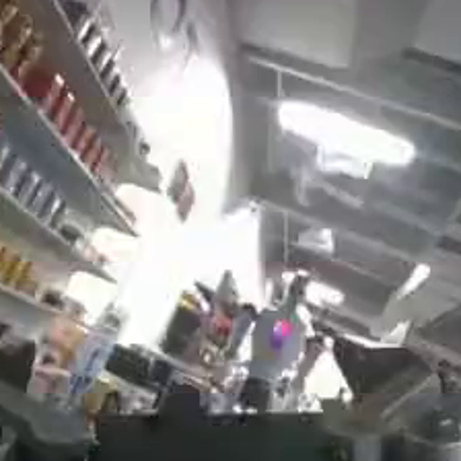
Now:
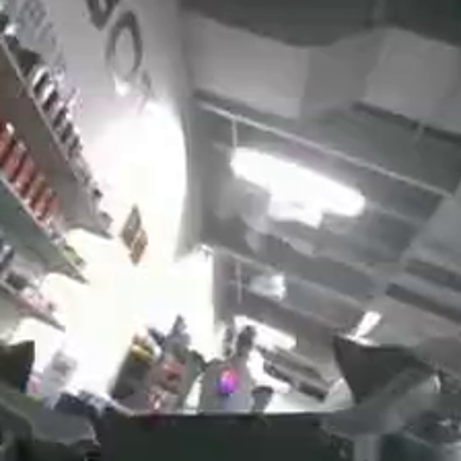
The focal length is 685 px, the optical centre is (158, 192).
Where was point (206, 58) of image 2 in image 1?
[252, 9]
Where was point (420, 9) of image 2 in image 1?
out of view
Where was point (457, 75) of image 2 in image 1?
out of view
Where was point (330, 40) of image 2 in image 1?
out of view
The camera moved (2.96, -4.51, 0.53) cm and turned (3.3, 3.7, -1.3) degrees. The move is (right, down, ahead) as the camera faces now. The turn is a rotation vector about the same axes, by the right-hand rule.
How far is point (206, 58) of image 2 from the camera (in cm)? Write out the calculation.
Same point in image 1: (252, 9)
Lens distortion: small
With the camera's turn undone = (252, 9) rotated by (-3.3, -3.7, 1.3) degrees = (210, 53)
Parallax in y = 53 - 58 = -5 px, too small to triangulate
Depth: about 511.7 cm
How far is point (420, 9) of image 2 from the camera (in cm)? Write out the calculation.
Same point in image 1: out of view, so can't triangulate
Depth: about 434.5 cm
